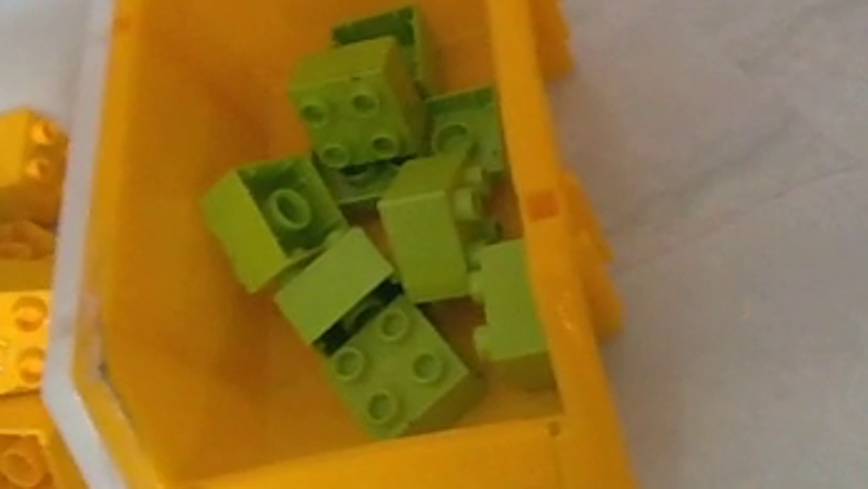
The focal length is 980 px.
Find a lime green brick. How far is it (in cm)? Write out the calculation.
Pixel: (512, 345)
Edge pixels: (489, 247), (521, 388)
Size in pixels = sqrt((521 - 489)^2 + (388 - 247)^2) = 145 px
Physical size: about 3.8 cm
Depth = focal length * physical size / size in pixels = 980 * 3.8 / 145 = 25.7 cm
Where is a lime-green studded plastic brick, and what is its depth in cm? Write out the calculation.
Pixel: (400, 377)
Edge pixels: (356, 418), (445, 342)
Size in pixels = sqrt((445 - 356)^2 + (418 - 342)^2) = 117 px
Physical size: about 3.1 cm
Depth = focal length * physical size / size in pixels = 980 * 3.1 / 117 = 26.0 cm
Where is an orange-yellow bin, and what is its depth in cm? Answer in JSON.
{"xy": [185, 358], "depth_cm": 25.9}
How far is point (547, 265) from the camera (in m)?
0.205
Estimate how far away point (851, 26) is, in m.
0.294
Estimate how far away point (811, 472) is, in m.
0.242
